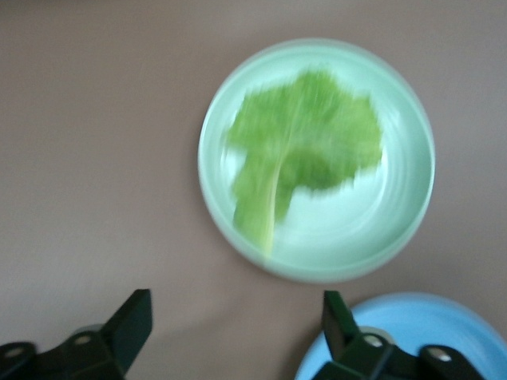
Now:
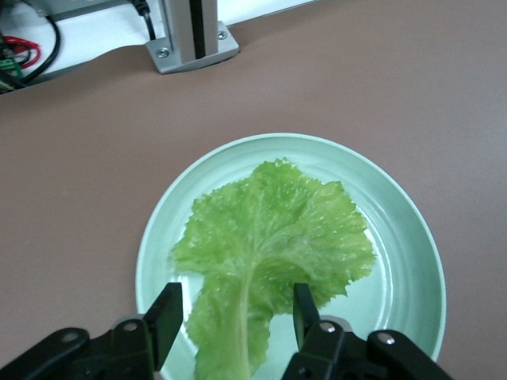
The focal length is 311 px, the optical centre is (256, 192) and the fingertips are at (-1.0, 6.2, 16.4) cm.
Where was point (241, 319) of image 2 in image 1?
[271, 190]
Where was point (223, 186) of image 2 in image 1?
[270, 87]
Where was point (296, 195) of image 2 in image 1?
[329, 104]
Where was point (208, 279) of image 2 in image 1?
[250, 159]
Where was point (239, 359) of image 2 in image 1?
[267, 217]
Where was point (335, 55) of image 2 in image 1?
out of view
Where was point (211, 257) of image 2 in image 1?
[254, 143]
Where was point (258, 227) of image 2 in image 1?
[294, 124]
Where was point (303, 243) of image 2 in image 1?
[328, 141]
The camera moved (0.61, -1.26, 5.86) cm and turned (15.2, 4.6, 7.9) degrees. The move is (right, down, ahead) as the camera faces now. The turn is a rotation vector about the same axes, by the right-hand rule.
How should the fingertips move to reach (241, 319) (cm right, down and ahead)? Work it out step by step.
In image 1: (271, 190)
Lens distortion: small
With the camera's turn undone = (271, 190) rotated by (-15.2, -4.6, -7.9) degrees = (251, 274)
Disparity in y = 274 - 319 = -45 px
Pixels from centre = 274 - 192 = 82 px
Depth = (focal length · move down - pixels from centre · move ahead) / disparity = (311 · (-1.26) - 82 · 5.86) / (-45) = (-391.86 - 480.52) / (-45) = -872.38 / (-45) = 19.4 cm
Right of the camera = (x - centre x) · depth / focal length = (241 - 256) · 19.4 / 311 = -0.9 cm
Down from the camera = (y - centre y) · depth / focal length = (319 - 192) · 19.4 / 311 = 7.9 cm
Offset = (right, down, depth) - fingertips = (-0.9, 7.9, 19.4) - (-1.0, 6.2, 16.4) = (0.1, 1.7, 3.0) cm
Would closing now pinch that exact spot? no
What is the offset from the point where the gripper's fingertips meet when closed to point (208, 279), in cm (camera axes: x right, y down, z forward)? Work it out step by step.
In image 1: (250, 159)
Lens distortion: small
With the camera's turn undone = (250, 159) rotated by (-15.2, -4.6, -7.9) degrees = (226, 245)
Disparity in y = 245 - 279 = -34 px
Pixels from centre = 245 - 192 = 53 px
Depth = (focal length · move down - pixels from centre · move ahead) / disparity = (311 · (-1.26) - 53 · 5.86) / (-34) = (-391.86 - 310.58) / (-34) = -702.44 / (-34) = 20.7 cm
Right of the camera = (x - centre x) · depth / focal length = (208 - 256) · 20.7 / 311 = -3.2 cm
Down from the camera = (y - centre y) · depth / focal length = (279 - 192) · 20.7 / 311 = 5.8 cm
Offset = (right, down, depth) - fingertips = (-3.2, 5.8, 20.7) - (-1.0, 6.2, 16.4) = (-2.2, -0.4, 4.3) cm
Would closing now pinch that exact spot? no
